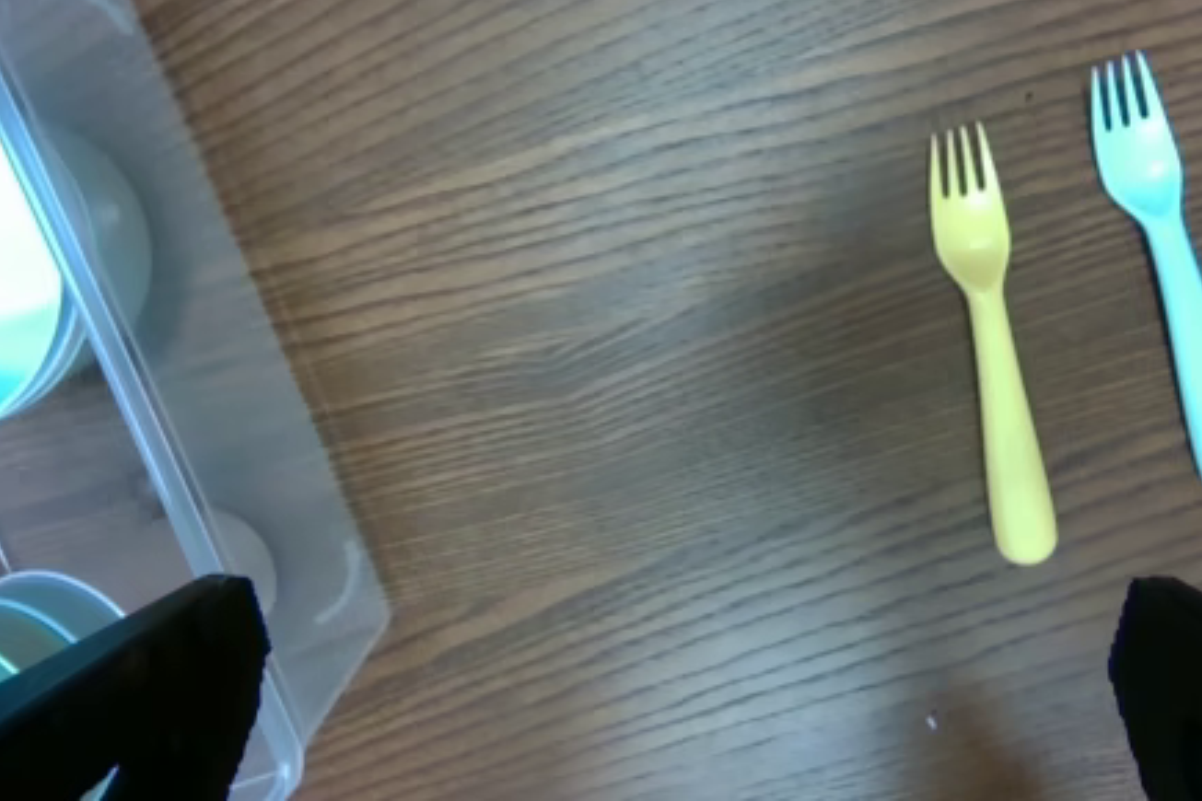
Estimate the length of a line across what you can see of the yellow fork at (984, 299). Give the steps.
Physical span ≈ 15.7 cm
Edges: (951, 133), (1036, 560)
Span in pixels = √((1036 - 951)² + (560 - 133)²) = 435 px
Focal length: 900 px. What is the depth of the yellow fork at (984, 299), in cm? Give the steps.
Distance from the camera = focal length × physical span / span in pixels = 900 × 15.7 / 435 = 32.5 cm
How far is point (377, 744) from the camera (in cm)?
37.8
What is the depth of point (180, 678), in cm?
8.1
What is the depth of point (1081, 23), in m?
0.303
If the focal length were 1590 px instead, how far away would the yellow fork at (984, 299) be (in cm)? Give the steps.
Distance from the camera = focal length × physical span / span in pixels = 1590 × 15.7 / 435 = 57.4 cm
